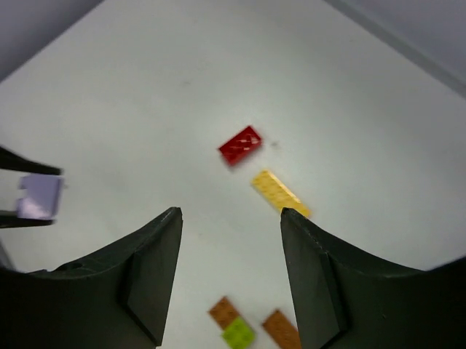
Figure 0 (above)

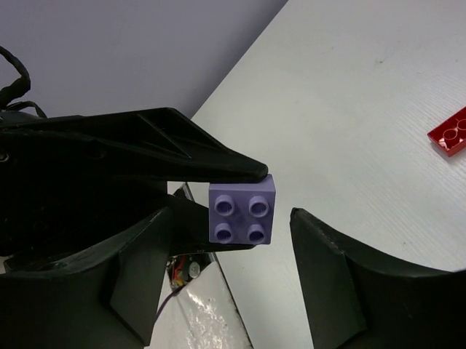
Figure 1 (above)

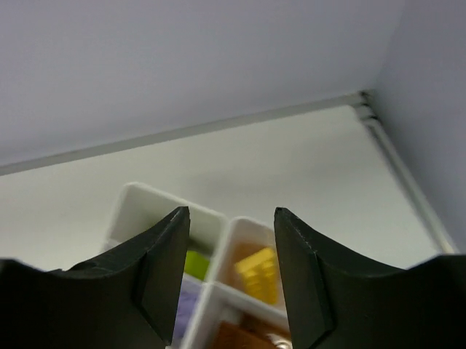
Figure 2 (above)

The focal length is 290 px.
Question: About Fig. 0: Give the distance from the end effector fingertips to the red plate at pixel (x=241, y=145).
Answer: 29.7 centimeters.

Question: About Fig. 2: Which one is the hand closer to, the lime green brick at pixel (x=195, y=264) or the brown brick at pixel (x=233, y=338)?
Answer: The lime green brick.

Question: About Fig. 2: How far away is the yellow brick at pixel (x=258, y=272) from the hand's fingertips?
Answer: 10.0 centimeters.

